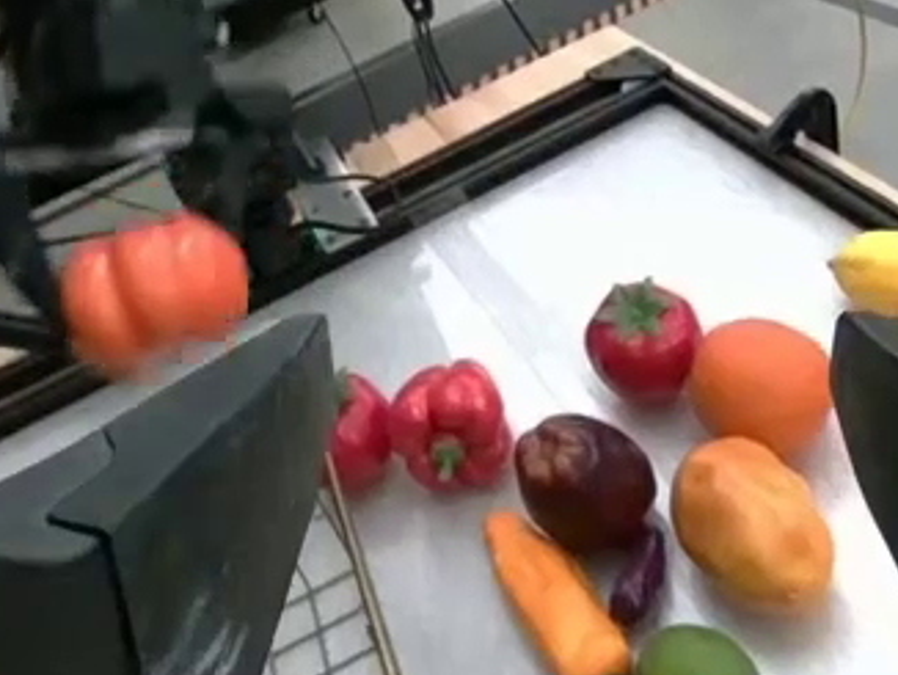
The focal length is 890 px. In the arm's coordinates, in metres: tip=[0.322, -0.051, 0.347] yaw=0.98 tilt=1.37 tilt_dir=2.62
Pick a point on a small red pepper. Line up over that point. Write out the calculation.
Small red pepper: pixel (450, 431)
Spot straight below the gripper: below the image
Gap right in the image ≈ -0.134 m
Gap up in the image ≈ 0.284 m
Image right, in the arm's axes = (cos(yaw), sin(yaw)) = (cos(0.98), sin(0.98)) = (0.557, 0.830)
Image up, in the arm's axes = (-sin(yaw), cos(yaw)) = (-0.830, 0.557)
Move = gap right × image right + gap up × image up = -0.134 × (0.557, 0.830) + 0.284 × (-0.830, 0.557) = (-0.310, 0.047) m
Target = tip + move = (0.322, -0.051) + (-0.310, 0.047) = (0.012, -0.004) m
Distance to move = √((-0.310)² + 0.047²) = 0.314 m
Lined up before the move (within 0.02 m)? 0.314 ≥ 0.02, so no
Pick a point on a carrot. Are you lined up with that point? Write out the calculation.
Carrot: pixel (579, 637)
Spot straight below the gripper: below the image
Gap right in the image ≈ -0.070 m
Gap up in the image ≈ 0.159 m
Image right, in the arm's axes = (cos(yaw), sin(yaw)) = (cos(0.98), sin(0.98)) = (0.557, 0.830)
Image up, in the arm's axes = (-sin(yaw), cos(yaw)) = (-0.830, 0.557)
Move = gap right × image right + gap up × image up = -0.070 × (0.557, 0.830) + 0.159 × (-0.830, 0.557) = (-0.171, 0.030) m
Target = tip + move = (0.322, -0.051) + (-0.171, 0.030) = (0.151, -0.021) m
Distance to move = √((-0.171)² + 0.030²) = 0.174 m
Lined up (within 0.02 m)? 0.174 ≥ 0.02, so no
